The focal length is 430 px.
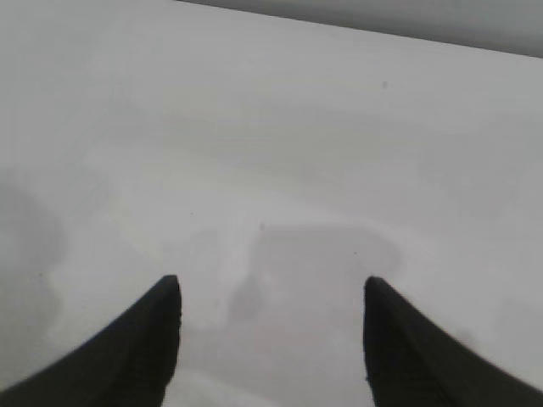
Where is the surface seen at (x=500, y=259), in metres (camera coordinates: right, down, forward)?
(0.138, 0.039, 0.268)

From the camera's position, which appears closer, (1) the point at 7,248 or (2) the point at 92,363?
(2) the point at 92,363

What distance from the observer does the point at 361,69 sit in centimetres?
31.3

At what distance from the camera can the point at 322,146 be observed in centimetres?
29.9

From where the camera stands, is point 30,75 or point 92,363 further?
point 30,75

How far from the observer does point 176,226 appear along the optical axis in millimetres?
295

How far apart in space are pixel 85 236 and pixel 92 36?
15.9 centimetres

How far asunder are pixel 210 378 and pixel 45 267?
0.14 meters

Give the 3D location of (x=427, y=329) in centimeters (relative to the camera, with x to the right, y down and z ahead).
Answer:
(3.2, 2.8, 9.2)

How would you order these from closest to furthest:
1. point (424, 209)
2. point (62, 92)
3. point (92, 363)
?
point (92, 363) < point (424, 209) < point (62, 92)

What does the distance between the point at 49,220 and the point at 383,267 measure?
22.8cm

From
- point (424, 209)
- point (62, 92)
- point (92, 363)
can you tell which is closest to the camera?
point (92, 363)

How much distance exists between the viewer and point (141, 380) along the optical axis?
0.09m

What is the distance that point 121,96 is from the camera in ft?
1.07

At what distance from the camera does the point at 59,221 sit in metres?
0.30

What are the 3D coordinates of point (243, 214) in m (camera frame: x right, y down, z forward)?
(-0.021, 0.013, 0.292)

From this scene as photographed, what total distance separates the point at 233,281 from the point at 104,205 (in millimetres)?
106

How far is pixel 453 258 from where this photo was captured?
27.0 centimetres

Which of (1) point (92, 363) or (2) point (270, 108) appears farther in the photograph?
(2) point (270, 108)

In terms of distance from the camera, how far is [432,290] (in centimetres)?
26.6

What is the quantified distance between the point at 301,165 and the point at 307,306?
93mm

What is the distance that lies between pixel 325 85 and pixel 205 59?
0.09 m

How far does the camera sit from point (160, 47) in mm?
335
